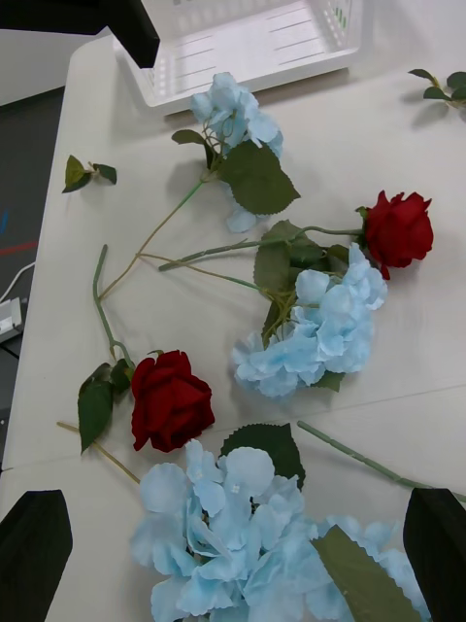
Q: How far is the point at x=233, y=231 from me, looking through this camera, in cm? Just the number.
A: 48.5
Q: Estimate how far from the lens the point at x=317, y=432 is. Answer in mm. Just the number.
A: 335
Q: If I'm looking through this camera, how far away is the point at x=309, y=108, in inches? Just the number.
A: 22.3
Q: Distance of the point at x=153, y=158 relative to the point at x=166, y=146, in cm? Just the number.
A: 3.0
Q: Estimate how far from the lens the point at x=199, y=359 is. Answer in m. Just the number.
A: 0.410
